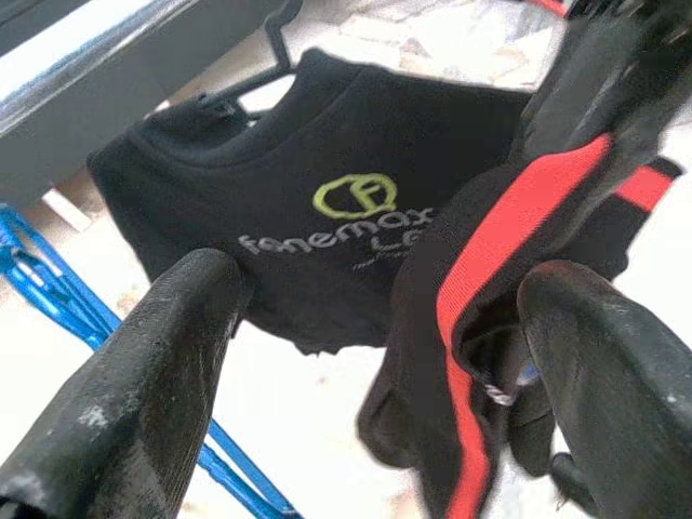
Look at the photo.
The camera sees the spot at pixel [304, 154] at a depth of 27.6 centimetres.
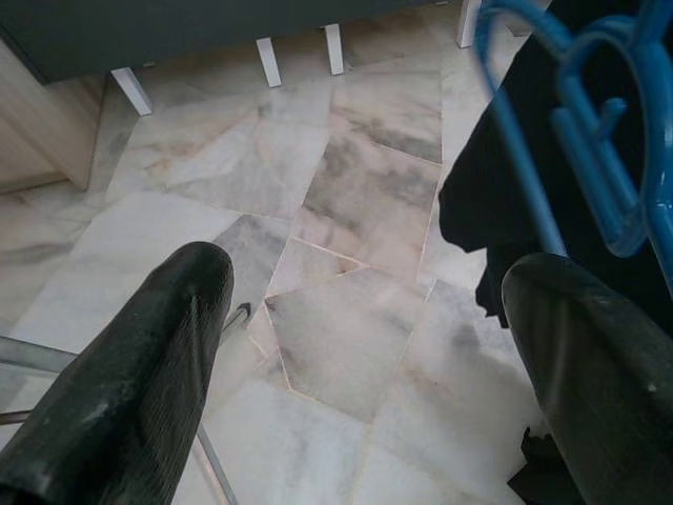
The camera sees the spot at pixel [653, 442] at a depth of 5.9 centimetres.
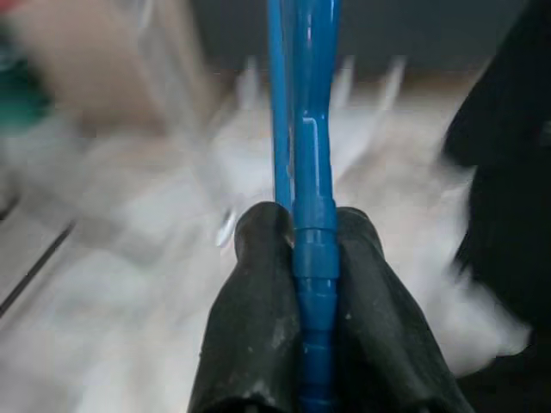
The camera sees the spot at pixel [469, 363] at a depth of 75.6 centimetres.
